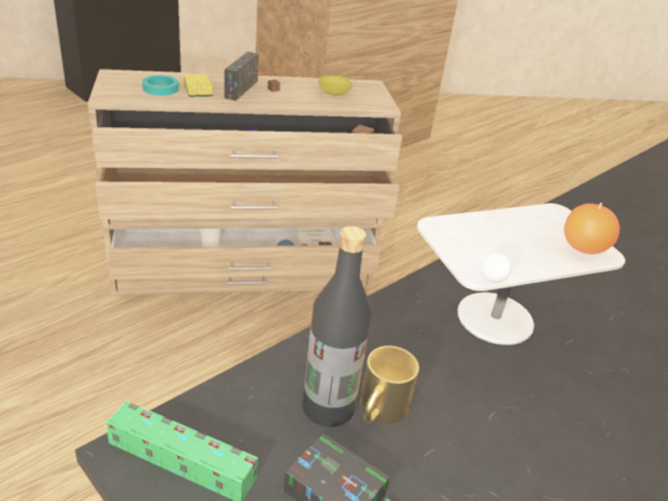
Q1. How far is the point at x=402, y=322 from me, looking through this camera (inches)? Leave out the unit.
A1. 43.6

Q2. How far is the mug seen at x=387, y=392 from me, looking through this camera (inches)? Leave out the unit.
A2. 34.9

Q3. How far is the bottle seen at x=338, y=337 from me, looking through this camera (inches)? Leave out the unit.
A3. 32.0

